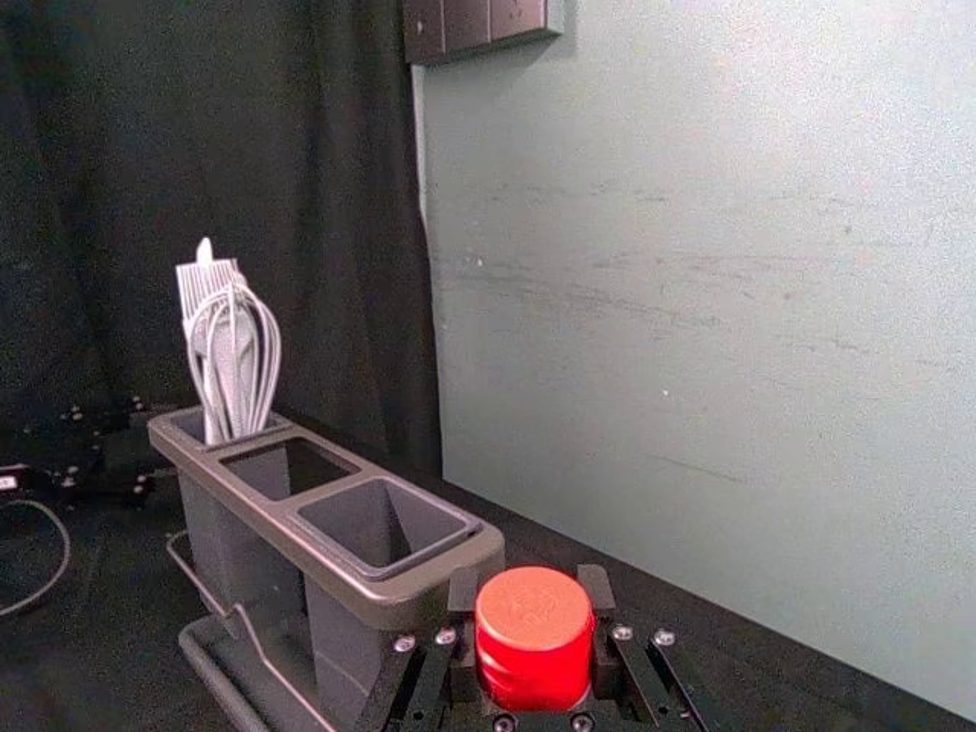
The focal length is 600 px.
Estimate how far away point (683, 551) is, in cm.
77.8
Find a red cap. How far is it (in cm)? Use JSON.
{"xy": [534, 626], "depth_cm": 13.0}
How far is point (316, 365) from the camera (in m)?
0.986
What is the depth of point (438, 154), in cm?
92.8
